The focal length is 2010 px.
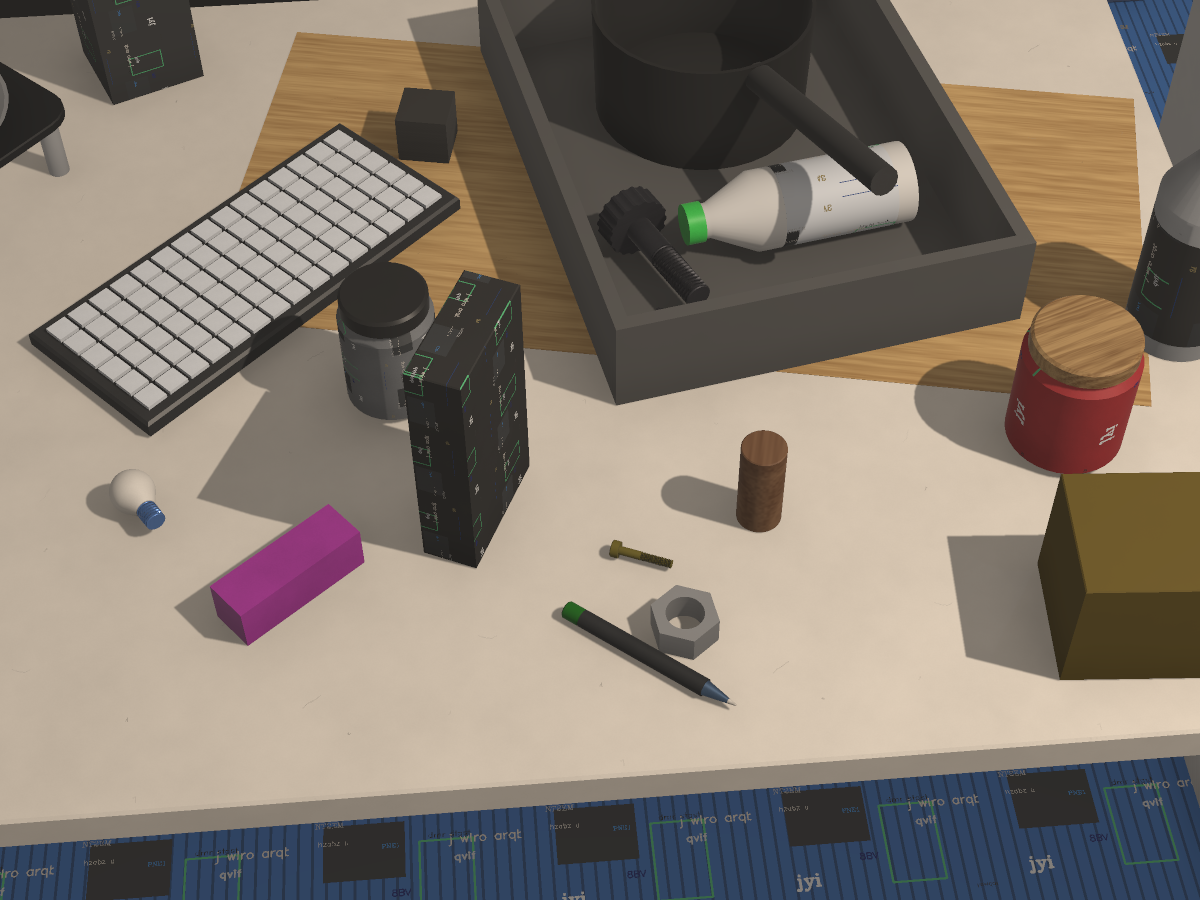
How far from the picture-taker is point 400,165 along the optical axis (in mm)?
1524

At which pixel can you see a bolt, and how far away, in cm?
[637,555], 129.1 cm

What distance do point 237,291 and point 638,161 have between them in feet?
1.069

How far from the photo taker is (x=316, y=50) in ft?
5.364

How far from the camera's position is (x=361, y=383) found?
4.425 ft

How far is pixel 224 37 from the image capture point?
5.404 feet

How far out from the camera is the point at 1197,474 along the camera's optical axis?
1.223 m

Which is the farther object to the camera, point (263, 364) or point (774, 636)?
point (263, 364)

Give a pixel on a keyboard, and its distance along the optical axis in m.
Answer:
[241, 277], 1.443 m

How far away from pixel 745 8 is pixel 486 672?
638 millimetres

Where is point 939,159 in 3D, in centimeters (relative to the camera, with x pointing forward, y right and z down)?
(149.3, 25.2, -21.6)

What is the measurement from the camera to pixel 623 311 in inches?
52.69

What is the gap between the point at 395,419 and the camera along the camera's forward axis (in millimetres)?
1369

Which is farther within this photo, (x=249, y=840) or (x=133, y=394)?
(x=249, y=840)

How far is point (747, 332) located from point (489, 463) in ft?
0.717

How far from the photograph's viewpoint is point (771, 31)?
160.4cm

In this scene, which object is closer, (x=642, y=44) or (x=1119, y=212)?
(x=1119, y=212)

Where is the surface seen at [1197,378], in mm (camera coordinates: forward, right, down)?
(1398, 416, -50)

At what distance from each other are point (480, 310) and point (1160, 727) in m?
0.481
